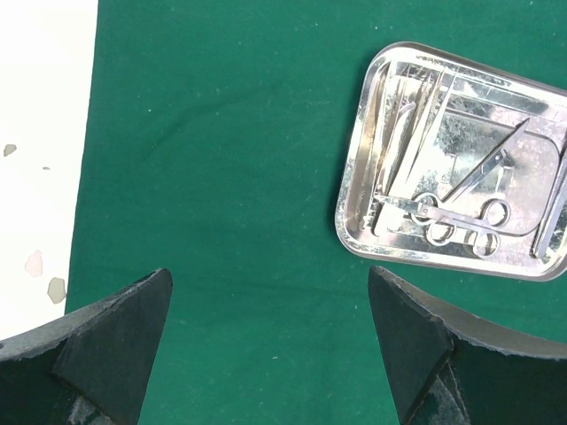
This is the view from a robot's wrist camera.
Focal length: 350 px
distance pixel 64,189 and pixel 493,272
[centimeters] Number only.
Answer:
35.9
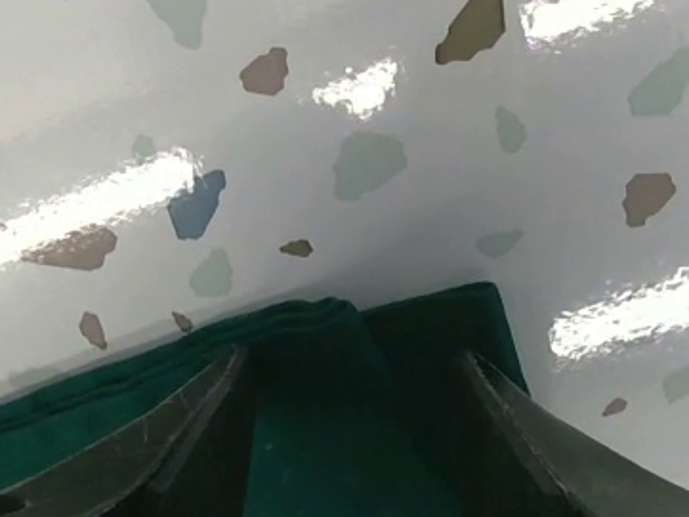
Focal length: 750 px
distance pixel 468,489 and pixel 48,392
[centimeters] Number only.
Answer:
9.4
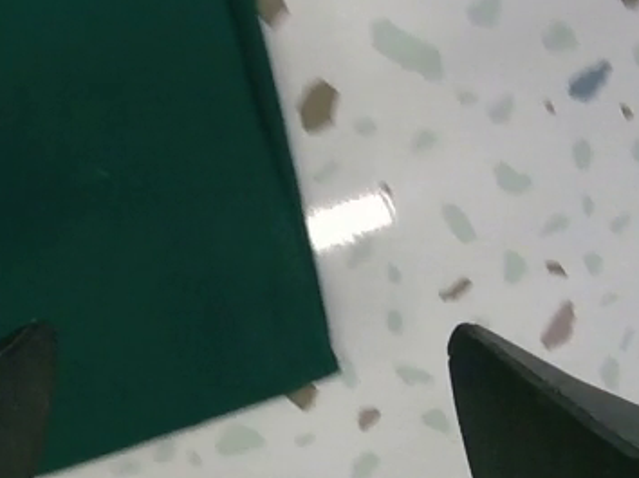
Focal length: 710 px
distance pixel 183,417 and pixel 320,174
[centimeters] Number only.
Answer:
10.9
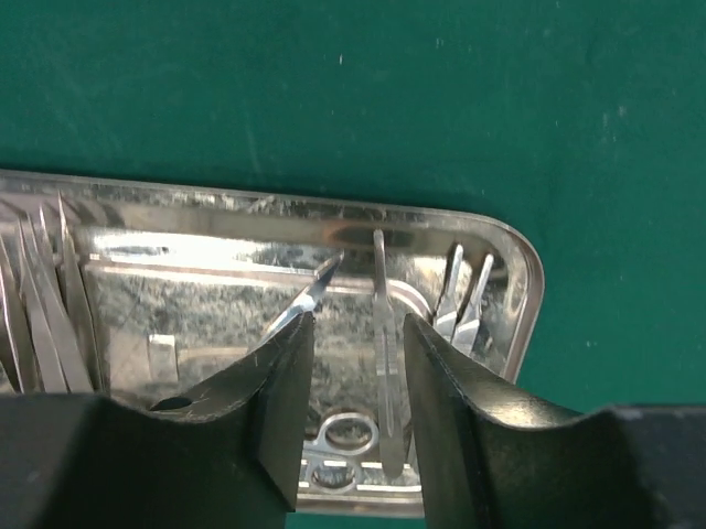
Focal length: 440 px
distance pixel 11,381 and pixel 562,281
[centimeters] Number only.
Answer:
24.2
